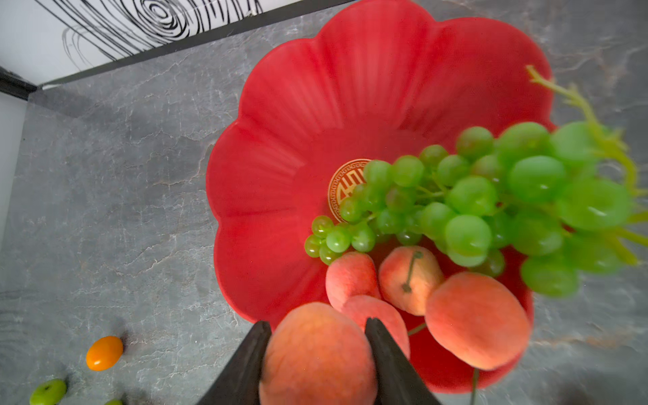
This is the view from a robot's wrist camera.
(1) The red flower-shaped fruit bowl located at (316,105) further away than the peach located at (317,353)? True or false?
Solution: True
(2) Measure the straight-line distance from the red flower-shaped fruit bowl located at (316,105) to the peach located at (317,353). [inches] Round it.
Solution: The distance is about 7 inches.
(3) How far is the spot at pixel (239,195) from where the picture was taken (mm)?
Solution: Looks like 208 millimeters.
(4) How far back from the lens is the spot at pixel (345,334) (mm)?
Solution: 76 millimeters from the camera.
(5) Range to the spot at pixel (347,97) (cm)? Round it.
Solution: It's about 20 centimeters away.
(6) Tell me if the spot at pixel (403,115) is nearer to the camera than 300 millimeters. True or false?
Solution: True
